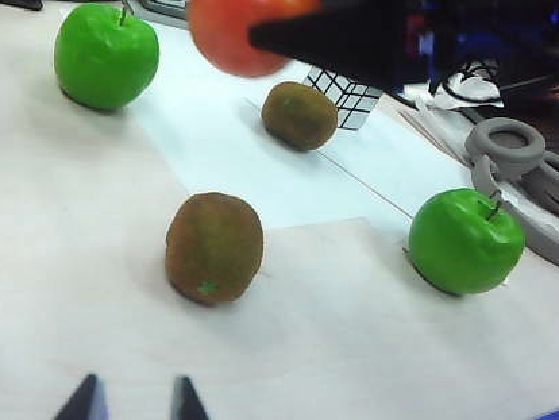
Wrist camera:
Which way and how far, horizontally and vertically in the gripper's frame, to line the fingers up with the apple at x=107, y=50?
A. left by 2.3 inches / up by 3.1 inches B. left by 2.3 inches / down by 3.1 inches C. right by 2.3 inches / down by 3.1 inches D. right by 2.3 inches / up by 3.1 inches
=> B
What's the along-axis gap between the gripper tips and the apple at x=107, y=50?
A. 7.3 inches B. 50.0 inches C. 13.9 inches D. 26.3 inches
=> C
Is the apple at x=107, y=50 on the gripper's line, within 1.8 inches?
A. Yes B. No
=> B
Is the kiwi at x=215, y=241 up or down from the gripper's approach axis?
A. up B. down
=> B
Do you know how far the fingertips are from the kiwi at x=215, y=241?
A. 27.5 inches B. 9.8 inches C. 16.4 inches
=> B
